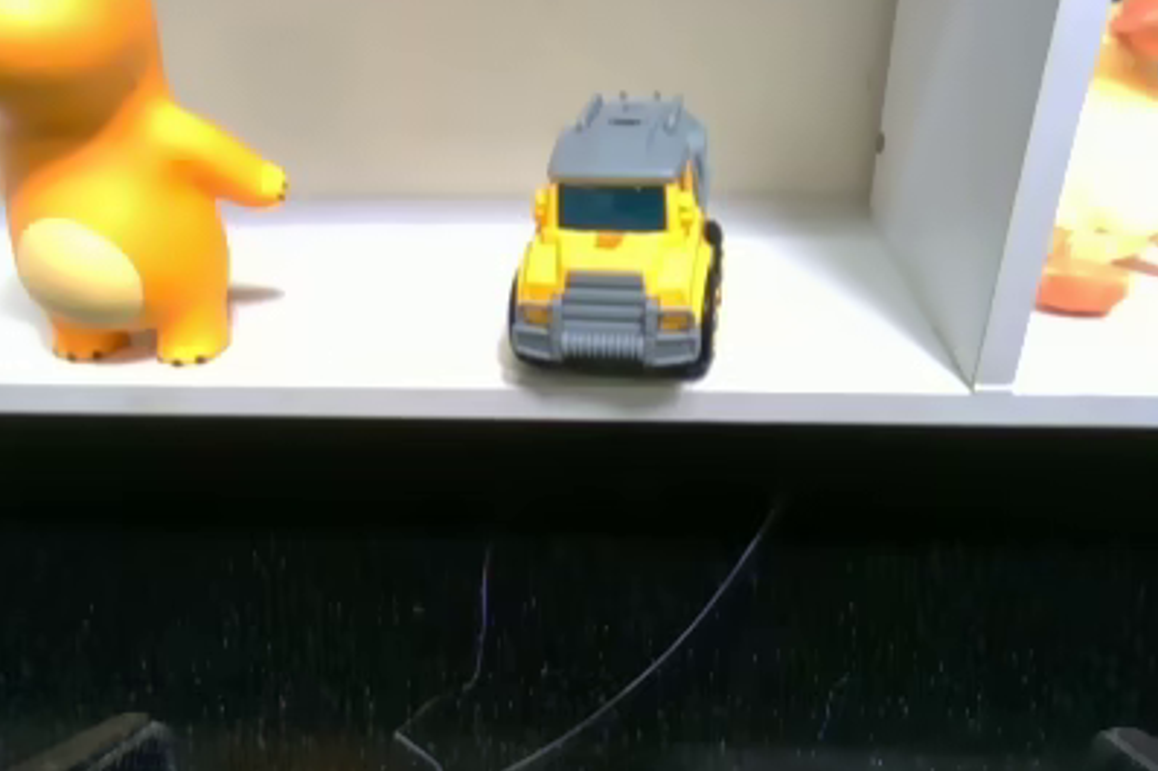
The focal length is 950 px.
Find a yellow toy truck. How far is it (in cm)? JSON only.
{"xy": [618, 292], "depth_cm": 25.6}
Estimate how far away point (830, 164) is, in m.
0.45
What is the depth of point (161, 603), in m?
0.36
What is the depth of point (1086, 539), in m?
0.39
